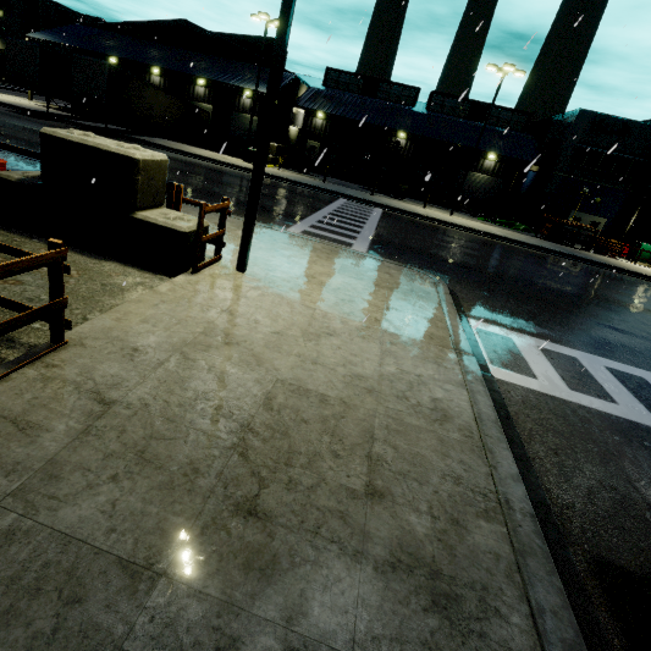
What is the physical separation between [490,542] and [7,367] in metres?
4.74

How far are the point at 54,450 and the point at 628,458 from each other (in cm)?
697

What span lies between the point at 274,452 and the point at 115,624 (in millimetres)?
1707

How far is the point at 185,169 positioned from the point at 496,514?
71.7 ft

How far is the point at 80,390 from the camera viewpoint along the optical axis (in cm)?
371

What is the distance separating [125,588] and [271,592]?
904 millimetres

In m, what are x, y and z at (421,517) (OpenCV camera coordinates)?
(0.82, 1.64, 3.51)

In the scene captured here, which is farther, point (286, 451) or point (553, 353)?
point (553, 353)

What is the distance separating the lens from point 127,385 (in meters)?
3.95

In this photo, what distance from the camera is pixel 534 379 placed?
24.2 feet

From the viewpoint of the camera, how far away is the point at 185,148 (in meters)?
28.6

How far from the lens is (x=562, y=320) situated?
11.5 m

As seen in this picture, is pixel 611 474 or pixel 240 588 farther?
pixel 611 474

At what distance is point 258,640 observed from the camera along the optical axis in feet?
7.74

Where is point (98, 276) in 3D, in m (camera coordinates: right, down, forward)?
(-3.80, -0.82, 6.27)

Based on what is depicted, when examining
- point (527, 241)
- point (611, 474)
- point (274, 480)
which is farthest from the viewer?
point (527, 241)

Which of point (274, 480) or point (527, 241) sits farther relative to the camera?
point (527, 241)

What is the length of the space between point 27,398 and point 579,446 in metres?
6.70

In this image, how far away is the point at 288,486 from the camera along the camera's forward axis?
339 cm

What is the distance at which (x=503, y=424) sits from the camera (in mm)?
5586

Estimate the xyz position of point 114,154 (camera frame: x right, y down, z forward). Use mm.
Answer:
(-3598, -2911, 6301)

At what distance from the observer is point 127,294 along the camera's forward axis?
235 inches

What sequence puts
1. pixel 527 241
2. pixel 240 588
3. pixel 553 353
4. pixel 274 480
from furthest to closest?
pixel 527 241
pixel 553 353
pixel 274 480
pixel 240 588
